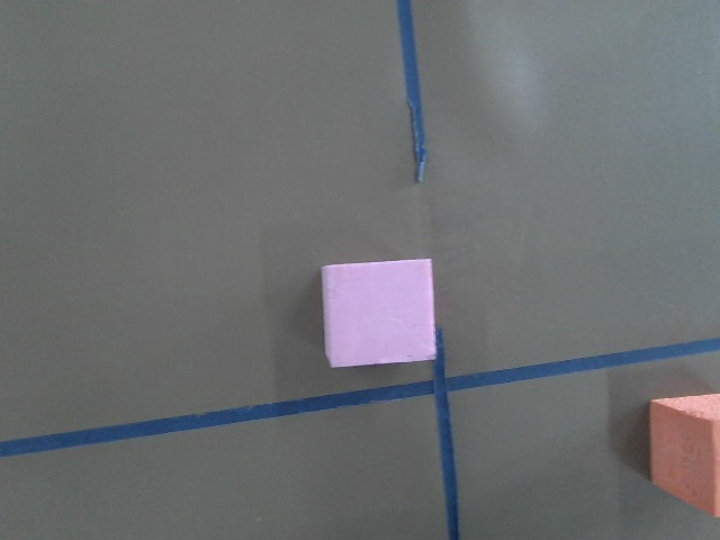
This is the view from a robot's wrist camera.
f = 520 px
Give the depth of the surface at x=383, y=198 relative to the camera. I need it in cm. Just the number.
36.4

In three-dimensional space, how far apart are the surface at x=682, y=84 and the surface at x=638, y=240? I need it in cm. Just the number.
12.6

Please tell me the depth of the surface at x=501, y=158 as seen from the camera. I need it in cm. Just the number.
37.8

